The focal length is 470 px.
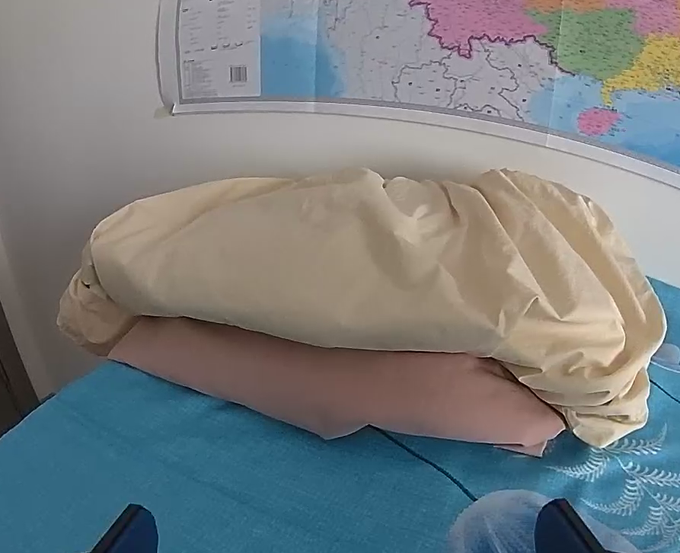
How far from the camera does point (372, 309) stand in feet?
0.823

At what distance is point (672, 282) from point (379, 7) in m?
0.394

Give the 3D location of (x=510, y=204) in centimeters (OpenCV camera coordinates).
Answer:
(11.9, -5.5, 31.7)

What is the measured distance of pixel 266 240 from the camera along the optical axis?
11.92 inches

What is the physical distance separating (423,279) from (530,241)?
8.3cm

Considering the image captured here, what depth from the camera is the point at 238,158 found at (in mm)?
574

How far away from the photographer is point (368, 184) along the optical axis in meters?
0.332

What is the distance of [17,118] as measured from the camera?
0.785 m

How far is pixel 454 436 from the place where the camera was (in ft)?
0.804

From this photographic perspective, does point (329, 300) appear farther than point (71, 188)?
No

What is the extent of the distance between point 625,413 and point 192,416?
0.267 metres

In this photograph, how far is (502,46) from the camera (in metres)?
0.381

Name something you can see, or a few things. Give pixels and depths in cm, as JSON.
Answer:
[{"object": "wall map", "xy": [570, 4], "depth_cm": 33.5}, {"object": "bed", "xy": [266, 537], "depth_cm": 20.5}]

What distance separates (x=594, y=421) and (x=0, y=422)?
58.01 inches

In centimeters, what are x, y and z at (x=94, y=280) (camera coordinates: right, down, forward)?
(-21.0, -0.5, 36.6)

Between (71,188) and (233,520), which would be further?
(71,188)

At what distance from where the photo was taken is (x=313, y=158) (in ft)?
1.729

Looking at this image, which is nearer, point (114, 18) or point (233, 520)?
point (233, 520)
